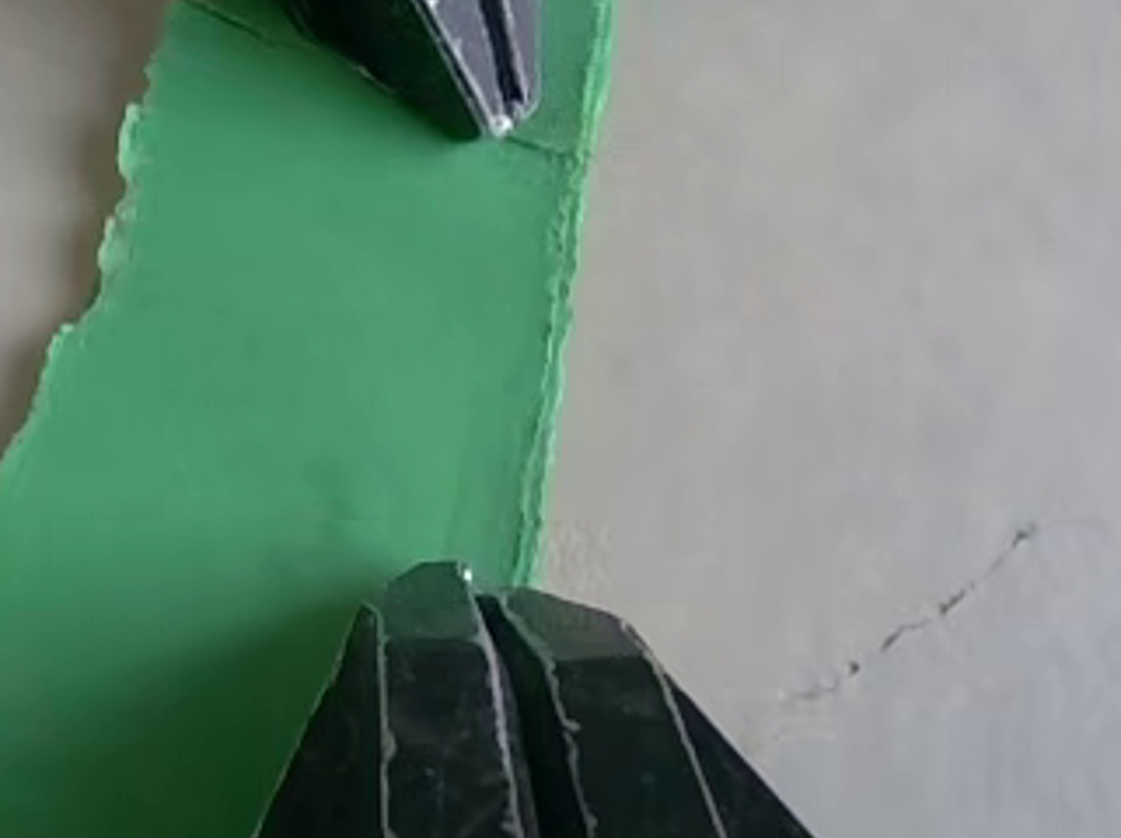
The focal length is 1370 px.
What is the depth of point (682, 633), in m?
0.110
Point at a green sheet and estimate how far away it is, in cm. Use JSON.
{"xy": [298, 403], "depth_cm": 11.3}
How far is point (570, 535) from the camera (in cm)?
11.1
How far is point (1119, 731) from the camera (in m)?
0.114
